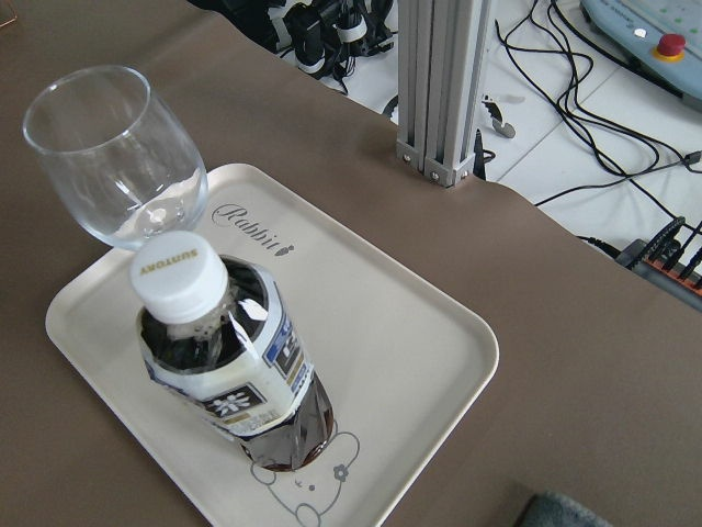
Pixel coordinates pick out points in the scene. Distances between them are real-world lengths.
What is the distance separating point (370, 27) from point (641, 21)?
363 millimetres

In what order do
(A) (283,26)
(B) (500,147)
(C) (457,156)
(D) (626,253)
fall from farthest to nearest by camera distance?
(A) (283,26), (B) (500,147), (D) (626,253), (C) (457,156)

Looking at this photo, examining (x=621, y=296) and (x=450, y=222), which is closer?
(x=621, y=296)

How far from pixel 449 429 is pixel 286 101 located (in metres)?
0.370

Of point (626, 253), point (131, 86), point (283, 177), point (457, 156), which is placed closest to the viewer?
point (131, 86)

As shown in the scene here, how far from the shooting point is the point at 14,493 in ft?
1.133

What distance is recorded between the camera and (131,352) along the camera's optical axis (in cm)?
39.4

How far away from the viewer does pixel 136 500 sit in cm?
33.6

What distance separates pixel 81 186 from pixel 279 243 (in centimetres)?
20.1

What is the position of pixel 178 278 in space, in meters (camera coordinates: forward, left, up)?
(0.172, 0.059, -0.006)

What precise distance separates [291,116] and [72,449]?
35.3 centimetres

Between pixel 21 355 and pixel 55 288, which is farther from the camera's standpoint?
pixel 55 288

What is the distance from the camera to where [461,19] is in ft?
1.062

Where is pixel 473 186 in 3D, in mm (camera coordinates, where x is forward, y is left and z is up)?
(454, -108, 68)

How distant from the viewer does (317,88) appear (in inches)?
21.39

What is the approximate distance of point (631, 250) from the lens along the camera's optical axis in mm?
513

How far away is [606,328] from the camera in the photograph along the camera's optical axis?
0.372m

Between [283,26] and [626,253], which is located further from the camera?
[283,26]

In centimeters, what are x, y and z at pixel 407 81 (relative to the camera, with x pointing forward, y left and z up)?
(39.8, -4.3, 14.1)

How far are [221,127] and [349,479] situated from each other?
36.5 centimetres

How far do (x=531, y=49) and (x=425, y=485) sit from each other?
624mm

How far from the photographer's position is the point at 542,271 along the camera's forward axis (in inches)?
15.84

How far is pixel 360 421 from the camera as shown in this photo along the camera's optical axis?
0.351 meters
